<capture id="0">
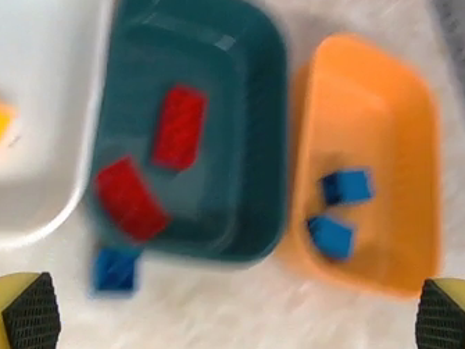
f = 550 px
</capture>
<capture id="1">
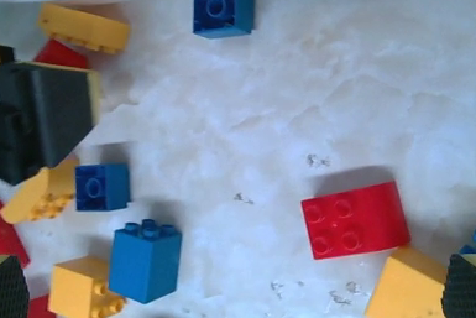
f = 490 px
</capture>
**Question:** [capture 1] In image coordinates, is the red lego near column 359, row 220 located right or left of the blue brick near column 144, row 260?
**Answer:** Right

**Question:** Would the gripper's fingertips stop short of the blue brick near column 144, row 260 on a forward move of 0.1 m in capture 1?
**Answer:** Yes

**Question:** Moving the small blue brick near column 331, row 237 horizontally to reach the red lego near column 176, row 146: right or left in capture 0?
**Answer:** Left

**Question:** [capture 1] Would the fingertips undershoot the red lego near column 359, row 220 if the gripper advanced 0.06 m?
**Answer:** Yes

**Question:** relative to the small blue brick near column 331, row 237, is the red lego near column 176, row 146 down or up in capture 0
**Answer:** Up

